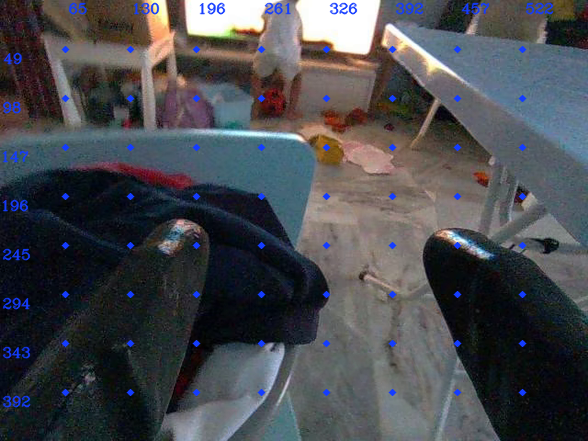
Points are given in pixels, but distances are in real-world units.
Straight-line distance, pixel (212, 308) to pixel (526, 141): 29.3 cm.
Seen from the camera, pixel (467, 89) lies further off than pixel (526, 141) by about 10.6 cm.
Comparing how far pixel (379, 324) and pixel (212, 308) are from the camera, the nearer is pixel (212, 308).
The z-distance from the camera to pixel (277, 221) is 35.6 cm.
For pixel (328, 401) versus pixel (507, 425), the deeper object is pixel (328, 401).
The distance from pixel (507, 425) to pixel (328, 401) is 89.9 cm.
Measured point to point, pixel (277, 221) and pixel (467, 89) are 26.9 cm apart.
